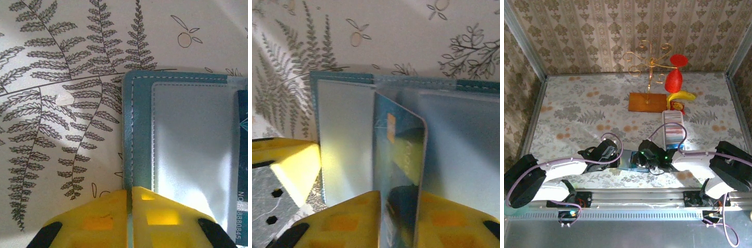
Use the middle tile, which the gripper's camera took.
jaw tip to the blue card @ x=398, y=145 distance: 2.8 cm
